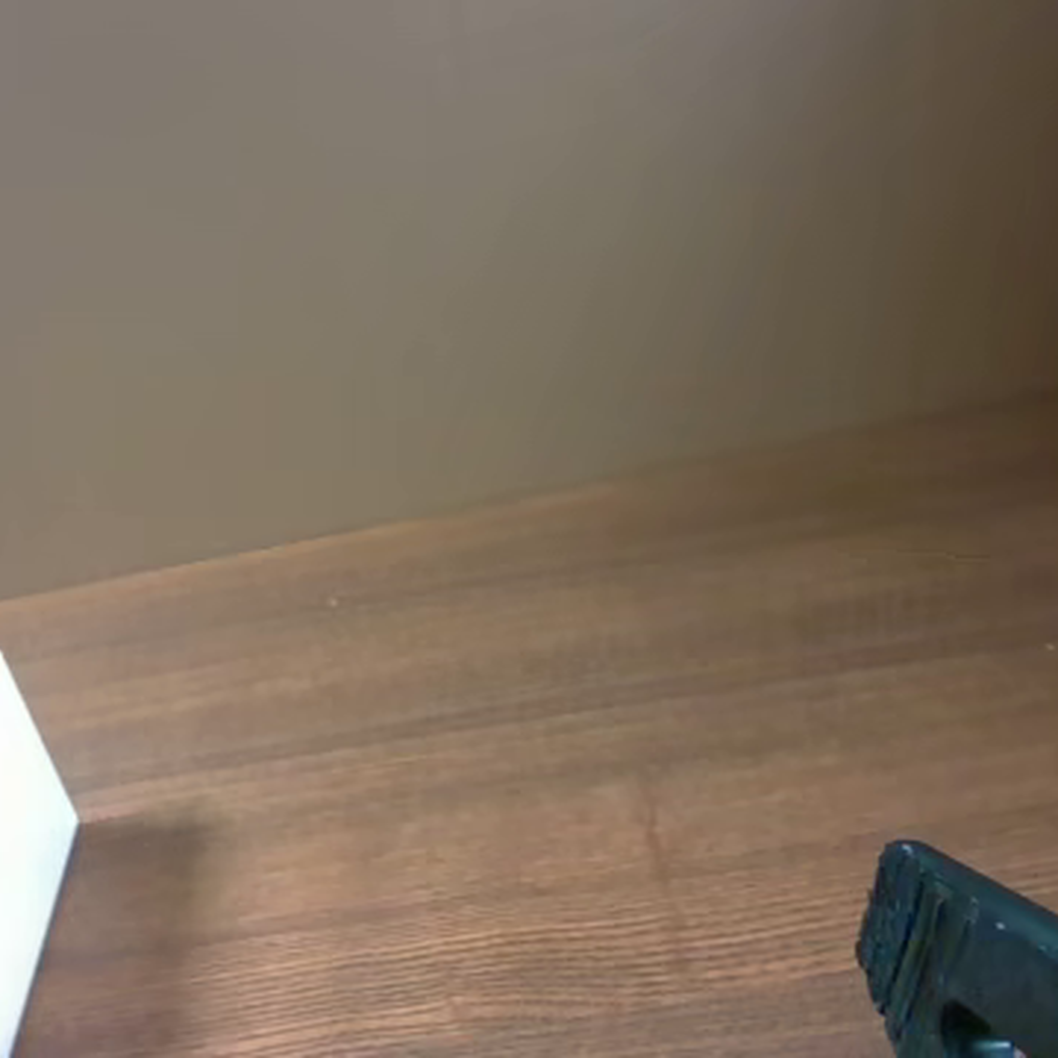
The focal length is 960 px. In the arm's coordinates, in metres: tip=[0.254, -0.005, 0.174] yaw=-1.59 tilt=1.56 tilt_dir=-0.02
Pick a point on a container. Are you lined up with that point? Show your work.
Container: pixel (4, 771)
Spot straight below the gripper: below the image
Offset right in the image ≈ -0.183 m
Offset up in the image ≈ 0.207 m
Image right, in the arm's axes = (cos(yaw), sin(yaw)) = (cos(-1.59), sin(-1.59)) = (-0.019, -1.000)
Image up, in the arm's axes = (-sin(yaw), cos(yaw)) = (1.000, -0.019)
Move = offset right · image right + offset up · image up = -0.183 · (-0.019, -1.000) + 0.207 · (1.000, -0.019) = (0.210, 0.179) m
Goal = tip + move = (0.254, -0.005) + (0.210, 0.179) = (0.464, 0.174) m
Length of the move = √(0.210² + 0.179²) = 0.276 m
Lined up (within 0.02 m)? 0.276 ≥ 0.02, so no
